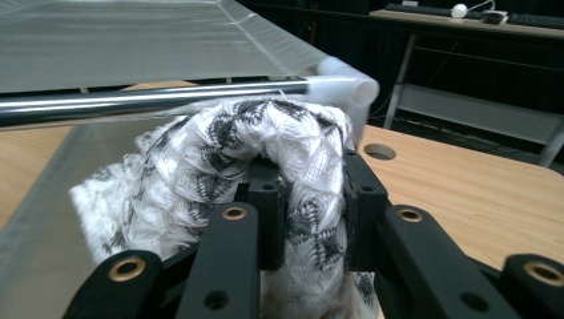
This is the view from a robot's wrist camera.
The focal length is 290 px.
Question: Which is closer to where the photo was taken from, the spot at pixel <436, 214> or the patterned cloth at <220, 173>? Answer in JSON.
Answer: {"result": "patterned cloth at <220, 173>"}

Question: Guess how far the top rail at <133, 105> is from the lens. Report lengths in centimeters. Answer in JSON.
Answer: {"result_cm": 9.0}

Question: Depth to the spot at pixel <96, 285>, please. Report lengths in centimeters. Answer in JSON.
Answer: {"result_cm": 5.2}

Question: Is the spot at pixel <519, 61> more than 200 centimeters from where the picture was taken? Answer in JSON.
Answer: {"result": false}

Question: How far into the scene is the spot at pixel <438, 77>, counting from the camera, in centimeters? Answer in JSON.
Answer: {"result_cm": 161.0}

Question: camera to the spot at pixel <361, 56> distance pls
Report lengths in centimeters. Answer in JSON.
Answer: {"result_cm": 161.9}

